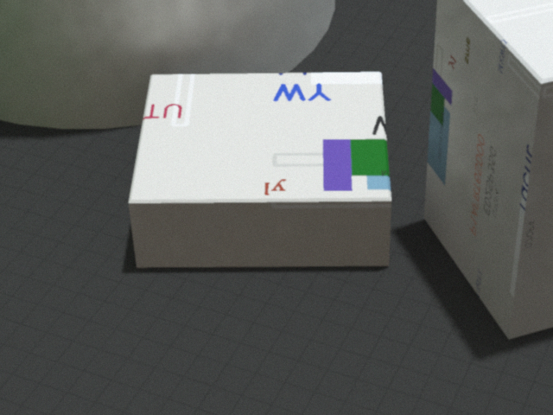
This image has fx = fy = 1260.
Q: Distance of the surface at (133, 207) relative to the box at (262, 171) (cm)?
A: 4.4 cm
Q: Find the distance between the surface at (10, 274) and the camera. Report lengths in cm.
A: 42.2 cm
Q: how far is it the surface at (255, 181) to the surface at (187, 174)
Report lengths in cm.
A: 2.3 cm
Q: From where this photo was taken, how far away is the box at (262, 171) (cm)?
A: 41.4 cm
